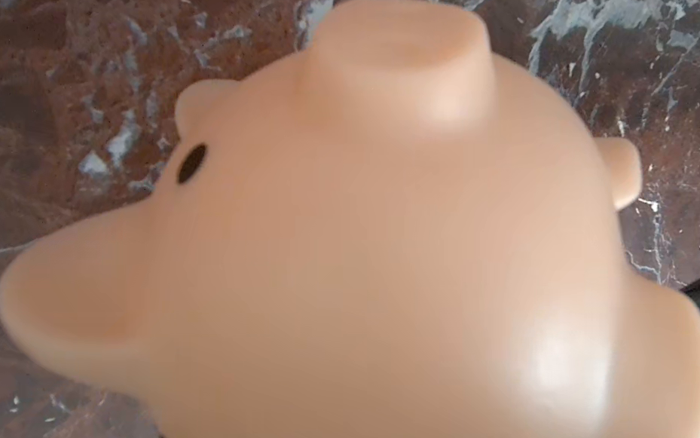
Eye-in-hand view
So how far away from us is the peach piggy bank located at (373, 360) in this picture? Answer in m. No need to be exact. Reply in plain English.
The distance from the camera to the peach piggy bank located at (373, 360) is 0.07 m.
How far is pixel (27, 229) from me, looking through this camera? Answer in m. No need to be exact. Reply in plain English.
Pixel (27, 229) is at a depth of 0.14 m.
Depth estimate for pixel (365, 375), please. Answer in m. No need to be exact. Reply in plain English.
In this image, the depth of pixel (365, 375) is roughly 0.07 m.
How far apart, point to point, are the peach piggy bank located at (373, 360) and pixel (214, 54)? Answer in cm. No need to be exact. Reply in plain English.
The segment joining the peach piggy bank located at (373, 360) and pixel (214, 54) has a length of 10 cm.
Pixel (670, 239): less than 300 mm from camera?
Yes.
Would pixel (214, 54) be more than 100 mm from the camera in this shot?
Yes.
